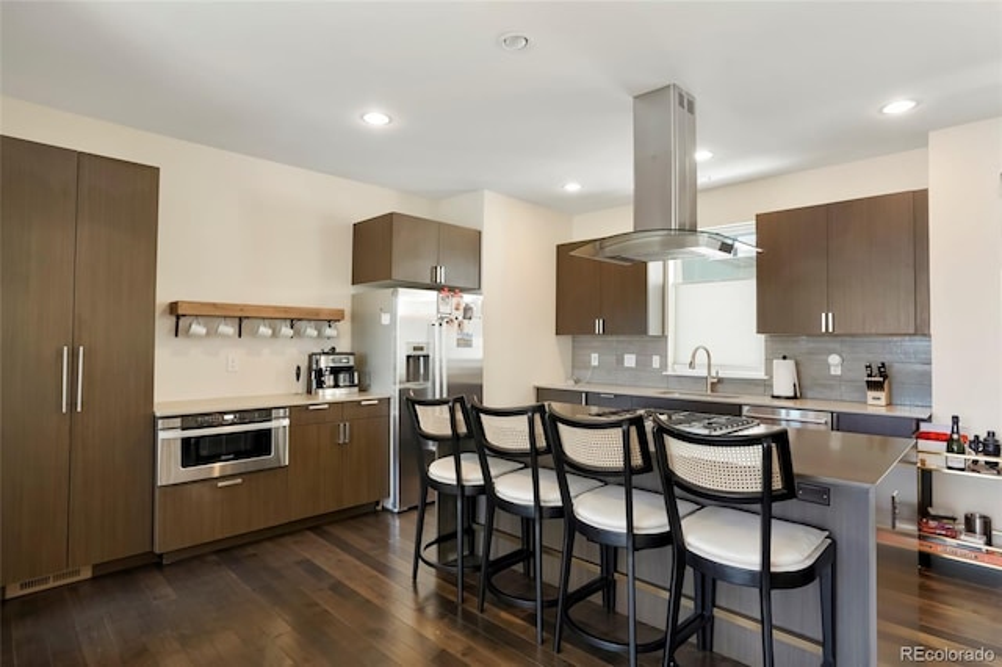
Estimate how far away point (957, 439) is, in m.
3.254
